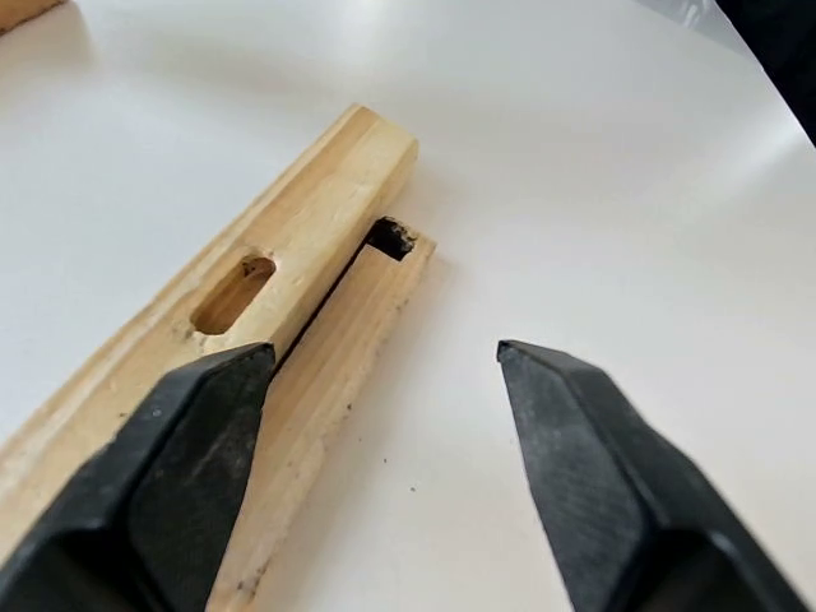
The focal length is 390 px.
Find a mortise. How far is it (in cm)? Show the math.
Location: (227, 300)
Opposite edges: (201, 332), (262, 258)
Span in the image = sqrt((262 - 201)**2 + (332 - 258)**2) = 96 px
Physical span ~ 3.0 cm
Distance = focal length * physical span / span in the image = 390 * 3.0 / 96 = 12.2 cm
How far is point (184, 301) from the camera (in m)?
0.110
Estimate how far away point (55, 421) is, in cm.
9.0
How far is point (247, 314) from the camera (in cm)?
11.2
